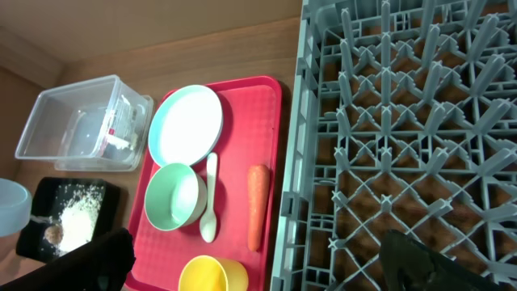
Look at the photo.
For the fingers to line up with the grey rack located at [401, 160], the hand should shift 7.6 in right.
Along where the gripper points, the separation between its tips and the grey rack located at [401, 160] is 9.4 in.
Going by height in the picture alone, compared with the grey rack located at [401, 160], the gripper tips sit lower.
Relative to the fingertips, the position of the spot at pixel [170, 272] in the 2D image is lower.
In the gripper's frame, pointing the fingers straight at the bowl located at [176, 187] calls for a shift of 6.1 in left and 8.3 in down.
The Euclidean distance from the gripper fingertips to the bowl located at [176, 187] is 17.2 in.
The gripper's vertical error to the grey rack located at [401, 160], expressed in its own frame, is 3.7 in down.
